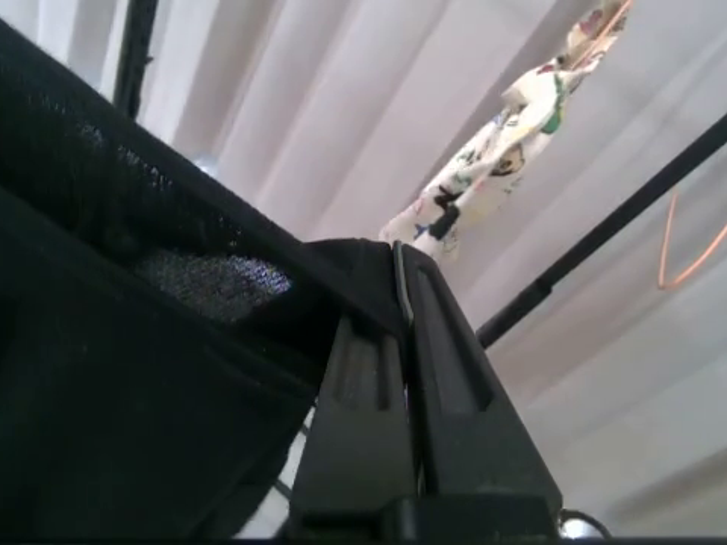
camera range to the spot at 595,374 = 108.9 centimetres
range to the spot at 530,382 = 118.5 centimetres
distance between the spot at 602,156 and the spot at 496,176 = 40.6 centimetres
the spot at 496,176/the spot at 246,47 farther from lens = the spot at 246,47
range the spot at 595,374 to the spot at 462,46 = 74.8 centimetres
